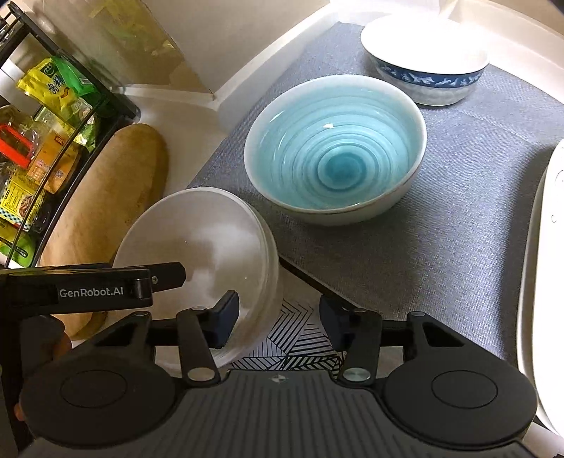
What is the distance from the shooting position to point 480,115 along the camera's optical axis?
0.562 feet

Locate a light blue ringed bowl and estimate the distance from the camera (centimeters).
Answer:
(335,148), 20.5 centimeters

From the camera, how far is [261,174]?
0.172 m

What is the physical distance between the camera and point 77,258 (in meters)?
0.287

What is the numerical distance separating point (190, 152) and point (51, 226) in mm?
347

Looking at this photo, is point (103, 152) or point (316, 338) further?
point (103, 152)

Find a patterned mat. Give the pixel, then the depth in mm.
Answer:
(293, 345), 164 mm

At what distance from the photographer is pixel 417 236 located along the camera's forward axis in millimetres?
162

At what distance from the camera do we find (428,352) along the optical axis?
6.1cm

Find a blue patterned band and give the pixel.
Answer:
(435,79)

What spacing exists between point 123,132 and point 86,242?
7.92 inches

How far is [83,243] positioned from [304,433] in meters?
0.372

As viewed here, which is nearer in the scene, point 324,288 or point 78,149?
point 324,288

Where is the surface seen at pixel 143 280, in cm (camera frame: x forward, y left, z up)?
(13.0, 7.2, -2.4)

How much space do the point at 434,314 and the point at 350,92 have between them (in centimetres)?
16.8

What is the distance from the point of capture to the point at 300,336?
16.4 cm

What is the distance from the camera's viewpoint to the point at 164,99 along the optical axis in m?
0.282

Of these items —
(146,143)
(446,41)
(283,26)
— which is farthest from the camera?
(146,143)

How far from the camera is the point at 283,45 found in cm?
23.2

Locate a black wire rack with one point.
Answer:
(70, 141)

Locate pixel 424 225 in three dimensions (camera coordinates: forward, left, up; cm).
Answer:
(16.2, -10.0, 0.7)
